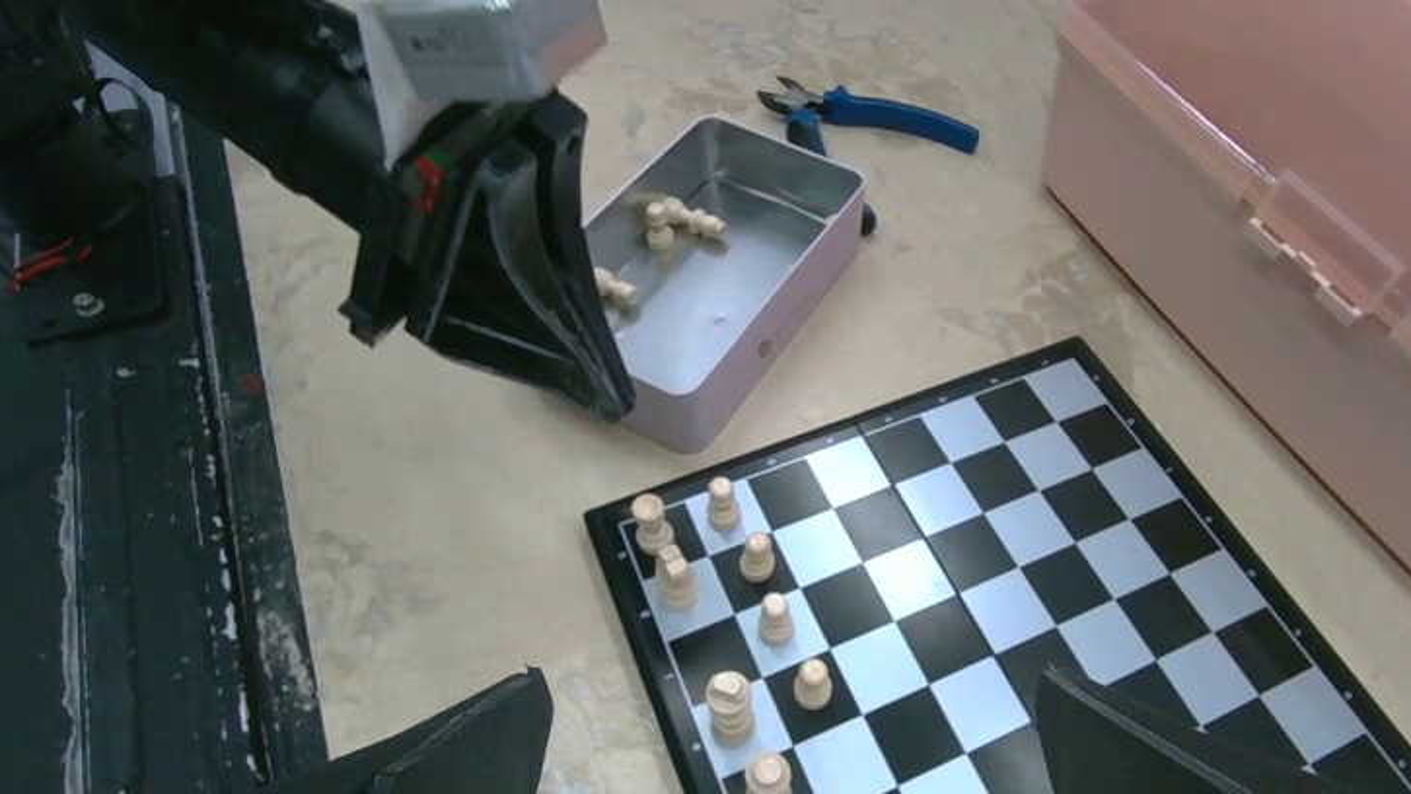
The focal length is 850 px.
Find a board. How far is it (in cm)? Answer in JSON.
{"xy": [1007, 543], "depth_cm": 39.9}
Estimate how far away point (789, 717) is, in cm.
35.2
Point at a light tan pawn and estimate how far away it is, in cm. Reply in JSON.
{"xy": [759, 549], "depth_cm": 37.0}
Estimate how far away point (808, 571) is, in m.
0.389
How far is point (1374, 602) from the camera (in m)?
0.405
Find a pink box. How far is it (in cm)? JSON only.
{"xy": [1328, 160], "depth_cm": 36.3}
